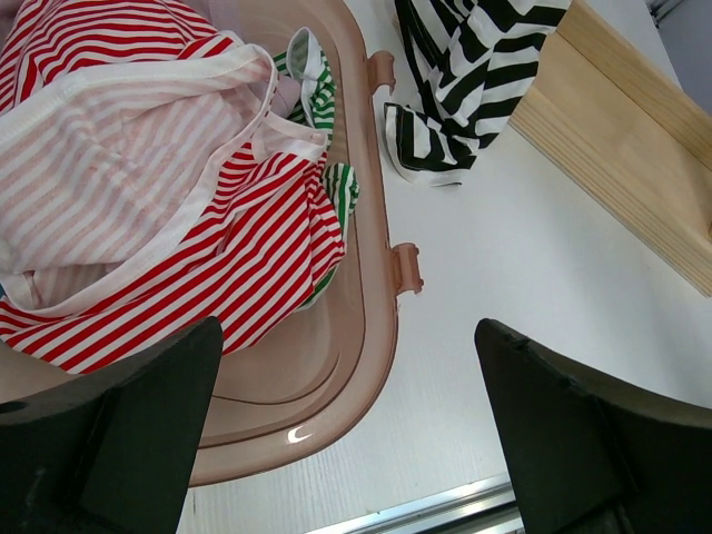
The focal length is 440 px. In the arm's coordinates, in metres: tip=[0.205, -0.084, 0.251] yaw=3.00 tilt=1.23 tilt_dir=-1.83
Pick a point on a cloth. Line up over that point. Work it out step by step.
Cloth: at (471, 50)
Going straight down, the gripper lands at: (265, 381)
Gap right in the picture: about 0.155 m
Gap up in the picture: about 0.303 m
Picture right, in the arm's axes = (cos(yaw), sin(yaw)) = (cos(3.00), sin(3.00)) = (-0.990, 0.141)
Picture up, in the arm's axes = (-sin(yaw), cos(yaw)) = (-0.141, -0.990)
Move = gap right * picture right + gap up * picture up = 0.155 * (-0.990, 0.141) + 0.303 * (-0.141, -0.990) = (-0.196, -0.278) m
Target = tip + move = (0.205, -0.084) + (-0.196, -0.278) = (0.009, -0.362) m
Distance to move = sqrt((-0.196)^2 + (-0.278)^2) = 0.340 m
Already lined up (within 0.02 m)? 0.340 >= 0.02, so no
